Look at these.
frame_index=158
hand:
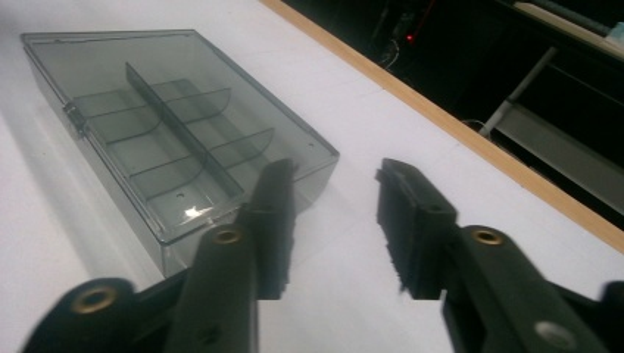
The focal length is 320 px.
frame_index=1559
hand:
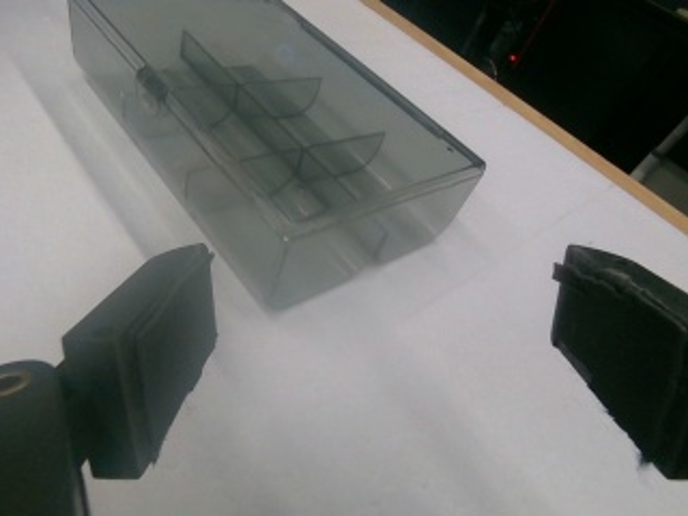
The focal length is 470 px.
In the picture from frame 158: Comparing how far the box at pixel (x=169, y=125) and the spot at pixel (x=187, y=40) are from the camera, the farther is the spot at pixel (x=187, y=40).
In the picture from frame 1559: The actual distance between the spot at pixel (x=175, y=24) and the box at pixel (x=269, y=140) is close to 0.094 m.
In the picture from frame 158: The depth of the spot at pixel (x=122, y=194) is 0.153 m.
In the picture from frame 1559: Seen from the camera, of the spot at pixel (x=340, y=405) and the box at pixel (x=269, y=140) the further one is the box at pixel (x=269, y=140).
